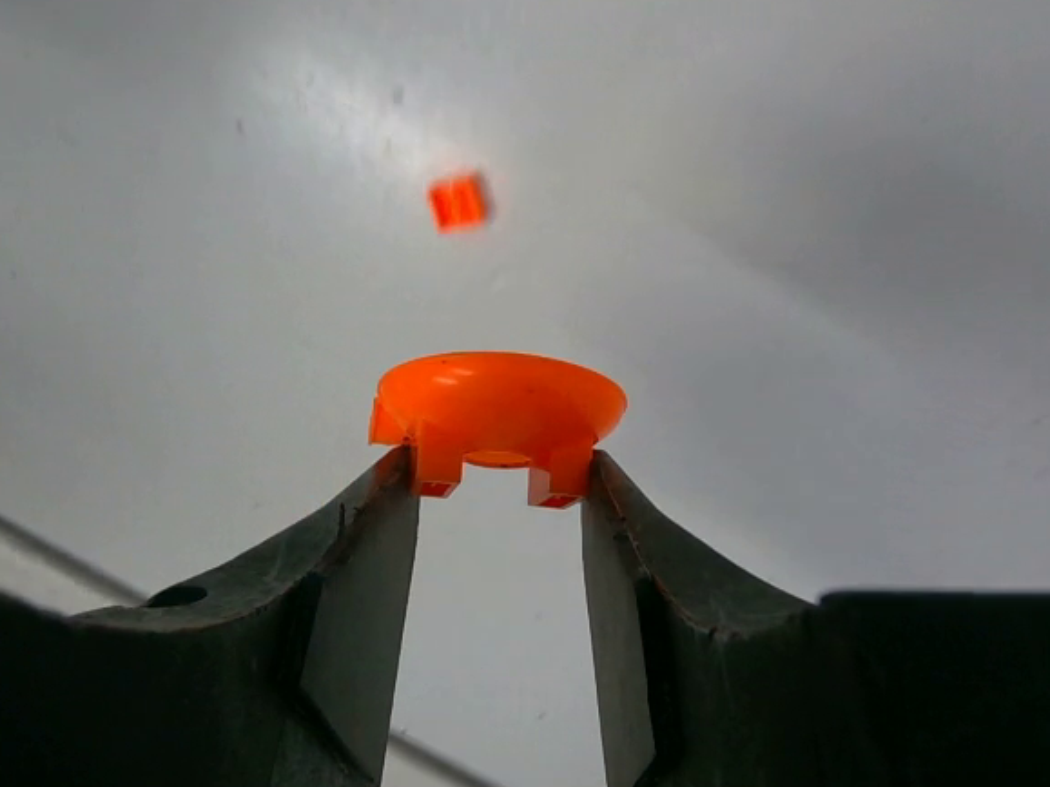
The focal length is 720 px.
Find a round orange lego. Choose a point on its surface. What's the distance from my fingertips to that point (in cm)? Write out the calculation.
Where the fingertips would meet: pixel (498, 463), depth ≈ 14.9 cm
Round orange lego: pixel (503, 410), depth ≈ 12.4 cm
Ahead = object depth - fingertip depth = 12.4 - 14.9 = -2.5 cm
Right of the fingertips ≈ 0.2 cm
Down from the fingertips ≈ -1.2 cm
Total distance = √(ahead² + right² + down²) = √((-2.5)² + 0.2² + (-1.2)²) = 2.8 cm
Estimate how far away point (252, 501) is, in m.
0.34
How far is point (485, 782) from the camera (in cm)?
40.0
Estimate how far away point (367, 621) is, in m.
0.10
